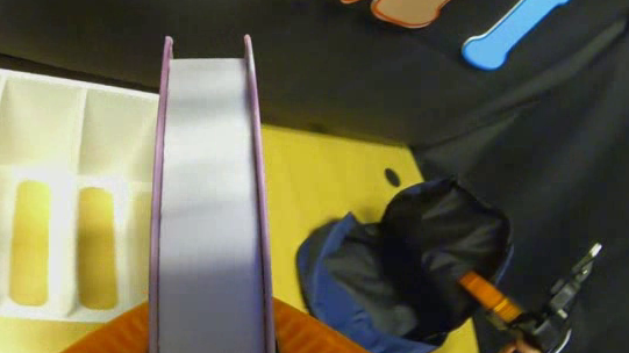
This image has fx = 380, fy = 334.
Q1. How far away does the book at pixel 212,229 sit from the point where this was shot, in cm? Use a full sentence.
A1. The range from the camera to the book at pixel 212,229 is 11.2 centimetres.

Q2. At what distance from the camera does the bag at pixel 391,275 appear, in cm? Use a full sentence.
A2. The depth of the bag at pixel 391,275 is 62.3 centimetres.

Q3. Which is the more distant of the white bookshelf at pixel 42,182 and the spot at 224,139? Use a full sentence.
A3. Of the two, the white bookshelf at pixel 42,182 and the spot at 224,139, the farther is the white bookshelf at pixel 42,182.

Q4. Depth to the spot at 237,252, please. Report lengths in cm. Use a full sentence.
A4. From the lens, the spot at 237,252 is about 11.1 centimetres away.

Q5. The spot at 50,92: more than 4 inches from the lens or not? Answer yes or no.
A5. Yes.

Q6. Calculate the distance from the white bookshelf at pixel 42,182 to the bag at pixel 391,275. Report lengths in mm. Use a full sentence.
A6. A straight line from the white bookshelf at pixel 42,182 to the bag at pixel 391,275 would be 565 millimetres long.

